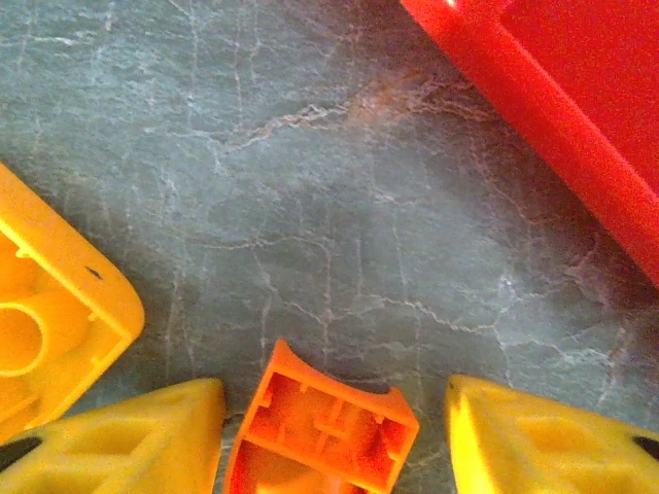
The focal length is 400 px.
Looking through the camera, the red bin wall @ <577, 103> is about 61mm away.
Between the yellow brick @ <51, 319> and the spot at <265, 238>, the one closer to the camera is the yellow brick @ <51, 319>.
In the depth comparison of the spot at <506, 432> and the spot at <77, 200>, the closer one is the spot at <506, 432>.
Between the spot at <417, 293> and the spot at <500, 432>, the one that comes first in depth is the spot at <500, 432>.
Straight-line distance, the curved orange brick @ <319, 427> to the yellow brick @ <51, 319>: 55mm.
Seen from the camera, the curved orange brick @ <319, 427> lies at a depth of 84mm.
